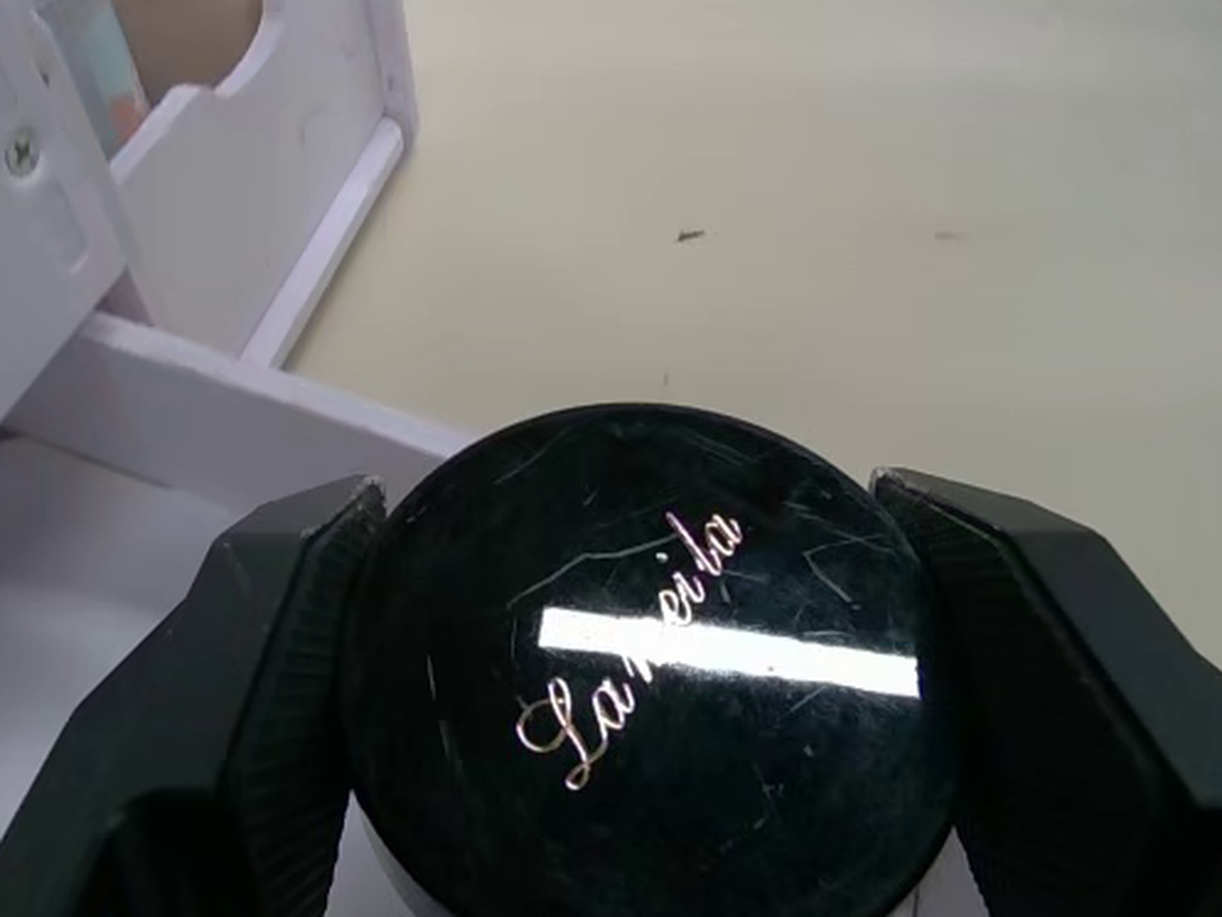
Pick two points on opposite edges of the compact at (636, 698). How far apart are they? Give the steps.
True span ≈ 4.6 cm
Edges: (344, 725), (942, 670)
Apparent span = sqrt((942 - 344)^2 + (725 - 670)^2) = 601 px
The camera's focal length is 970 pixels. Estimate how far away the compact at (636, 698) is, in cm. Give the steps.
Distance = focal length * true span / apparent span = 970 * 4.6 / 601 = 7.4 cm
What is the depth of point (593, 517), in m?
0.080
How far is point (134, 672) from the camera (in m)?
0.064
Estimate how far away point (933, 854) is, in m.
0.068
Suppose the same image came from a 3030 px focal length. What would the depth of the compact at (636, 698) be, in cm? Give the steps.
Distance = focal length * true span / apparent span = 3030 * 4.6 / 601 = 23.2 cm
